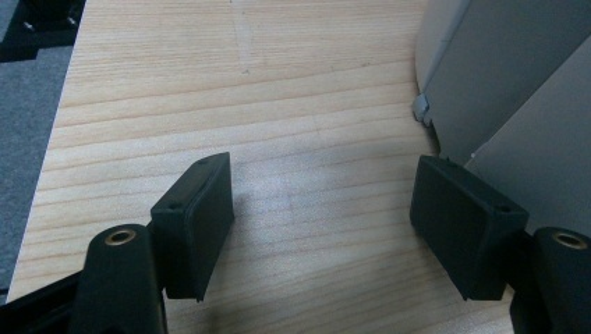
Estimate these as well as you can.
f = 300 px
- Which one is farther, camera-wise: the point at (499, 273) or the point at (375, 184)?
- The point at (375, 184)
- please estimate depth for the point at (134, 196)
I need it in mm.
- 133 millimetres
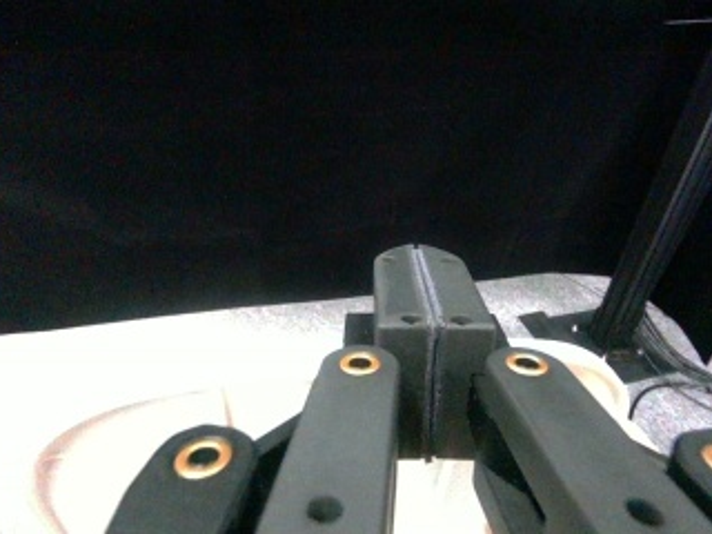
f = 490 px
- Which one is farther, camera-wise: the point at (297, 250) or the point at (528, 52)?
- The point at (297, 250)
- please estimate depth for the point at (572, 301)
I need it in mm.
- 1617 millimetres
